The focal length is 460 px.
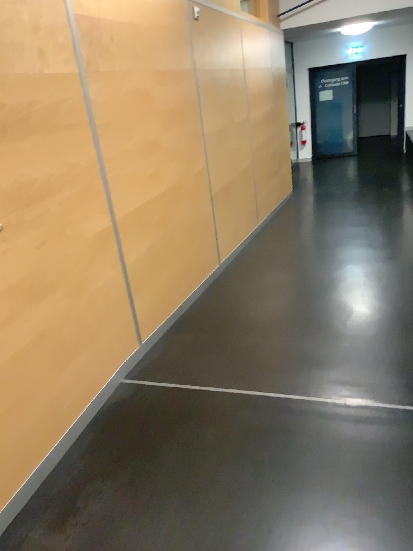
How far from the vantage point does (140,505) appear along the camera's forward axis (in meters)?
1.71

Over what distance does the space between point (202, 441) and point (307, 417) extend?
0.48 metres

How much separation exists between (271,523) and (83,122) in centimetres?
186

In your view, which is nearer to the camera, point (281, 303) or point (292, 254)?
point (281, 303)

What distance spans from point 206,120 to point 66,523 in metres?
3.15

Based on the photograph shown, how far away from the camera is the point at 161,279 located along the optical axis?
3023 millimetres

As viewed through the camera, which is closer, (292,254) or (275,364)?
(275,364)

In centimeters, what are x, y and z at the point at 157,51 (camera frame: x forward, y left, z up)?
(293, 31, 140)

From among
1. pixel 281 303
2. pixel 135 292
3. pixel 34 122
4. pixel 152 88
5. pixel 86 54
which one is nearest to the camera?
pixel 34 122

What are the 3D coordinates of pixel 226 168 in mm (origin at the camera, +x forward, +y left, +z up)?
(4375, -195, 972)

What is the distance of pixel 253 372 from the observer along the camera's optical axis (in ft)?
7.97

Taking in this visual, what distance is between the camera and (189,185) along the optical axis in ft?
11.4

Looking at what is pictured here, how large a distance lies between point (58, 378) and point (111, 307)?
1.75 feet

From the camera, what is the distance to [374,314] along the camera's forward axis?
295 cm

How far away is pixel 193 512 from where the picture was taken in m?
1.65

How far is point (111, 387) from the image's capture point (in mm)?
2404

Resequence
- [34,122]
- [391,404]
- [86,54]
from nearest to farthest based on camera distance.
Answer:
[34,122]
[391,404]
[86,54]

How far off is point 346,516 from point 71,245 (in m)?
1.54

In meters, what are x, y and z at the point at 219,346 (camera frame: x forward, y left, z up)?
(2.75, -0.08, -0.46)

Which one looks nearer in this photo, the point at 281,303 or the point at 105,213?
the point at 105,213

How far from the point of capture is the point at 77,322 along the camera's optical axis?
7.01 ft

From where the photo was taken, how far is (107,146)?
7.81ft

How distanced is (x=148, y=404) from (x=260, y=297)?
144 cm
